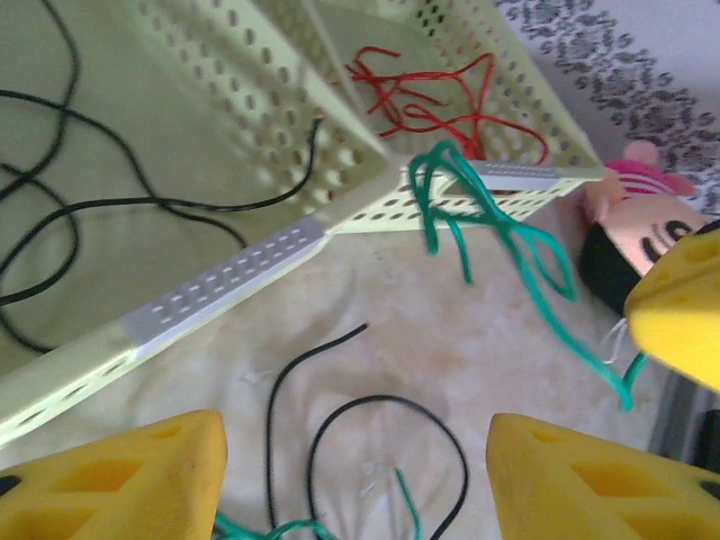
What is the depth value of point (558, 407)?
296mm
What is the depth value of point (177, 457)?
71mm
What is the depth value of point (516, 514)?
79mm
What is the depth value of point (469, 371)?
278mm
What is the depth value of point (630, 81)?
483mm
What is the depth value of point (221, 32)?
244mm
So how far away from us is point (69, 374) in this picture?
111mm
